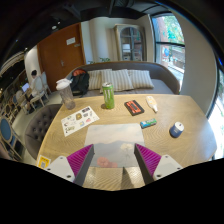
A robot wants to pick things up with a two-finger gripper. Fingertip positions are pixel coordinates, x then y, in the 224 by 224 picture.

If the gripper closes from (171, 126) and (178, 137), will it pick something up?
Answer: Yes

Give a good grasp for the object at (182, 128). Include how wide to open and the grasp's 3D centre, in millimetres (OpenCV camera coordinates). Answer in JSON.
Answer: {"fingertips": [[169, 126], [181, 135]], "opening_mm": 89, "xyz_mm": [320, 95, 344]}

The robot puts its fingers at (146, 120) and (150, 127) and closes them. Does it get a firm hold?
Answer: Yes

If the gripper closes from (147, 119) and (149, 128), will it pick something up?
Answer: Yes

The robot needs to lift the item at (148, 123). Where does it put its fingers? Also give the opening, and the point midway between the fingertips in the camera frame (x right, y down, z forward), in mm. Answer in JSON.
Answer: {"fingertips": [[146, 119], [151, 129]], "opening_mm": 64, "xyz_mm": [182, 62, 409]}

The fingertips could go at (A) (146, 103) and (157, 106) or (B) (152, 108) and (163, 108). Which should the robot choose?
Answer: A

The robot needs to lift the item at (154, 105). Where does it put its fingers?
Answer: [[146, 104], [157, 104]]

